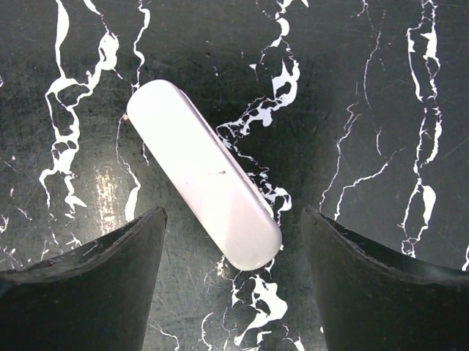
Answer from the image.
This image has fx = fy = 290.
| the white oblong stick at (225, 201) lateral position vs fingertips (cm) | 0.4 left |
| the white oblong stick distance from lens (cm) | 13.5 |
